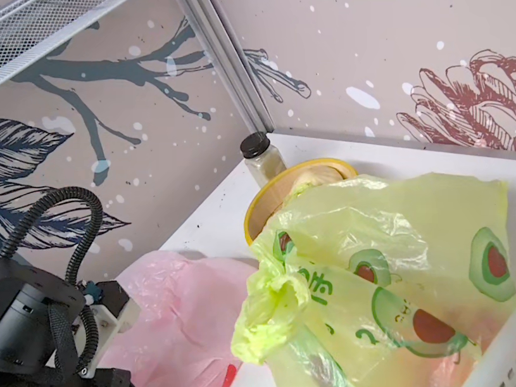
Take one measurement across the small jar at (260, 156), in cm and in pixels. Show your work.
Actual size ≈ 6.6 cm
Opposite edges: (247, 136), (274, 176)
Size in the image = √((274 − 247)² + (176 − 136)²) = 48 px
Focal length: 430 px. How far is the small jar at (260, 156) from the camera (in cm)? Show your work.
Distance from the camera = focal length × actual size / size in the image = 430 × 6.6 / 48 = 59.1 cm
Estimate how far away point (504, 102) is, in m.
0.555
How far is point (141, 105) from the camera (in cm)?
72.8
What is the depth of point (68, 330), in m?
0.329
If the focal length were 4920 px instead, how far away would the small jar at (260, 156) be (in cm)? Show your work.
Distance from the camera = focal length × actual size / size in the image = 4920 × 6.6 / 48 = 676.5 cm
